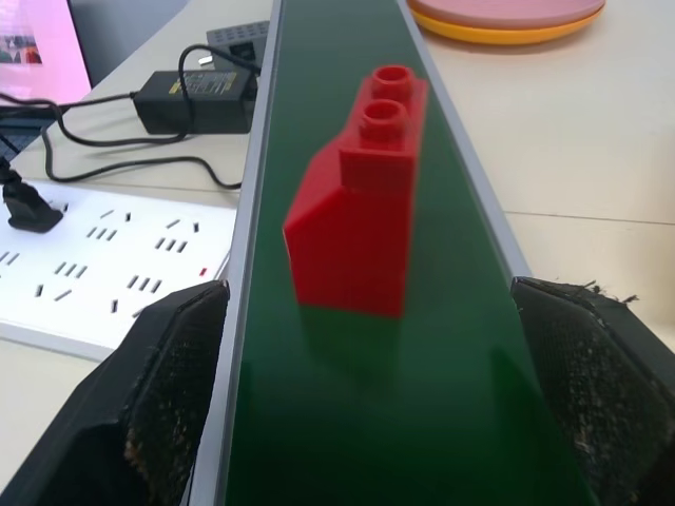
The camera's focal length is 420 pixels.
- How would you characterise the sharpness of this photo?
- Slightly soft, with mild blur
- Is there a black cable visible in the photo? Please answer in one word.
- Yes
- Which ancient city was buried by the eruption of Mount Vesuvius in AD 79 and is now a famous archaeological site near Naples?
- Pompeii
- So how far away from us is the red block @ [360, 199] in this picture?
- 9.4 cm
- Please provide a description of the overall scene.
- A red toy brick with studs is seen against a long, dark green surface with grey edges, between two dark gripper fingers. To the left are a white power strip, a black power adapter and cabling on a pale tabletop. Part of a pink, rounded dish-like object above an orange one appears at the upper right.
